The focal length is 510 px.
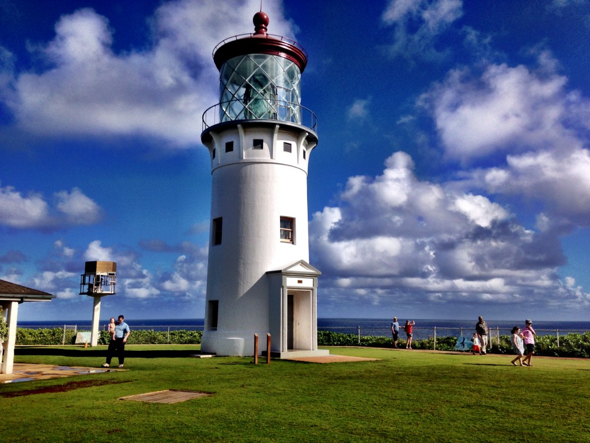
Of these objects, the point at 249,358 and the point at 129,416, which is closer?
the point at 129,416

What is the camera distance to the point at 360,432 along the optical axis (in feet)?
23.2

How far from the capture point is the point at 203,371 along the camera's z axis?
14.3 m

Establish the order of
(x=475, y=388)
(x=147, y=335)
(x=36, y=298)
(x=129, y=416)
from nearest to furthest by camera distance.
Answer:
(x=129, y=416), (x=475, y=388), (x=36, y=298), (x=147, y=335)

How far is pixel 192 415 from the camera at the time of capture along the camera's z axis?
8109 millimetres

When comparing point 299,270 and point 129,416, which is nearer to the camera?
point 129,416

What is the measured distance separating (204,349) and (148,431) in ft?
46.9

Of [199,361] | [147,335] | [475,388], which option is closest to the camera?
[475,388]

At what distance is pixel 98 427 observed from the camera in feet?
24.0

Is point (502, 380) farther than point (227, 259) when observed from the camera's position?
No

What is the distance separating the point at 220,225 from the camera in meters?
22.3

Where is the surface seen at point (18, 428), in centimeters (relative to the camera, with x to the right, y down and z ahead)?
(-396, 296, 725)

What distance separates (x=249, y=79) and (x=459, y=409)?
16831 millimetres

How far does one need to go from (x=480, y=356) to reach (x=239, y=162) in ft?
43.1

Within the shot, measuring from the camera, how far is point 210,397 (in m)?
9.82

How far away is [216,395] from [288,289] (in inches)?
446

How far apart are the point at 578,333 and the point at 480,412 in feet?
63.9

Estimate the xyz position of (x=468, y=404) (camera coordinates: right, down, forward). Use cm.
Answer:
(310, 327, 910)

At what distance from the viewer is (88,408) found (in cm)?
866

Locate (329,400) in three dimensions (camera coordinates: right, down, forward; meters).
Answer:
(0.66, 3.37, 9.59)

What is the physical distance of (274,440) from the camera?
6.67 metres

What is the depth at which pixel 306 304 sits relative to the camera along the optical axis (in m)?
21.5

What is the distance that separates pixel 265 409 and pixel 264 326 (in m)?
11.6
